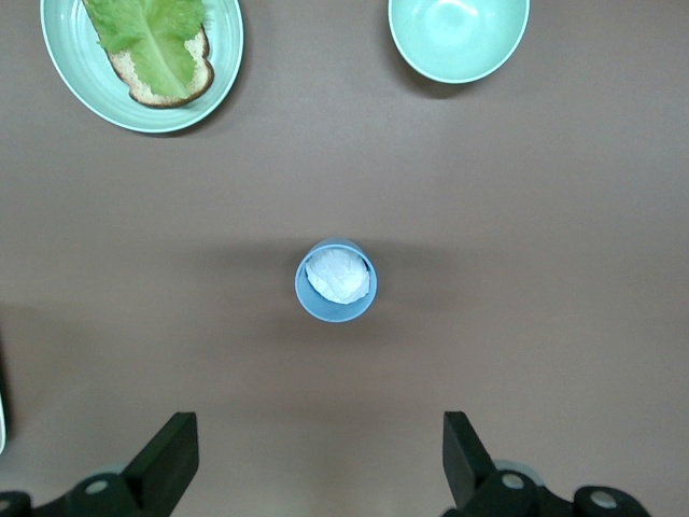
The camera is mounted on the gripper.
Please determine how far apart the bowl at pixel <458, 37> and pixel <248, 320> are. -> around 39.6 cm
Please determine how far apart pixel <632, 125> and pixel <420, 175> are. -> around 24.8 cm
Please determine how far apart pixel <402, 197> and pixel <308, 446> are. -> around 35.1 cm
